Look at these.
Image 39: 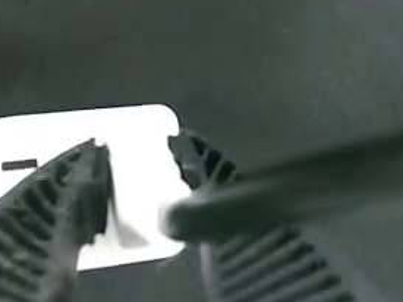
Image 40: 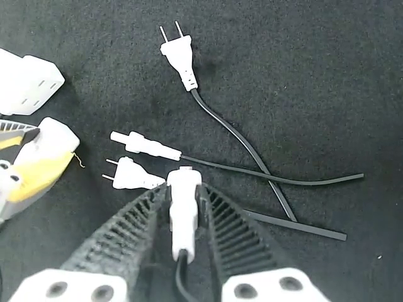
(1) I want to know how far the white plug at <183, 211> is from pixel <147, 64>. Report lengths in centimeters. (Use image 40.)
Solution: 14.5cm.
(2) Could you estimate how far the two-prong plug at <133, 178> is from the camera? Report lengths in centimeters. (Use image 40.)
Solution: 20.8cm.
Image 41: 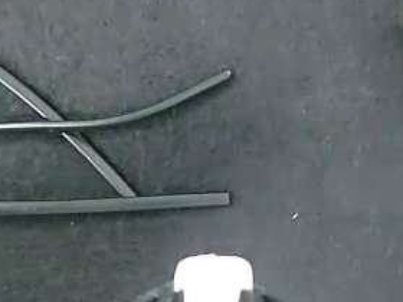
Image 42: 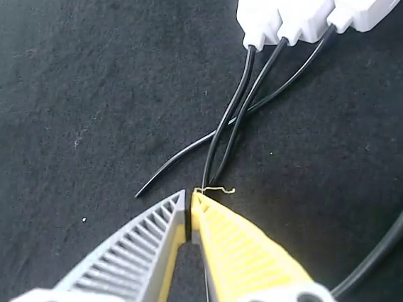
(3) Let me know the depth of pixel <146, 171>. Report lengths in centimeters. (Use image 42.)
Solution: 18.7cm.
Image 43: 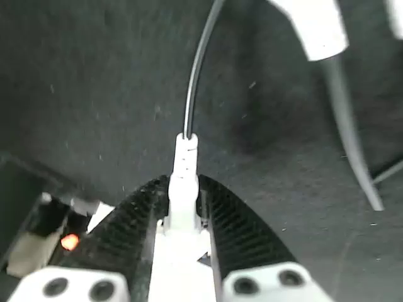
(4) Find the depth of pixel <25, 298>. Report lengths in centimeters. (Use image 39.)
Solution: 9.1cm.
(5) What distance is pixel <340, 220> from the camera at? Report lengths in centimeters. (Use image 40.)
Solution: 19.5cm.
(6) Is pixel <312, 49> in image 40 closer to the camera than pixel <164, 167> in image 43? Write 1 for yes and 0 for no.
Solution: 0
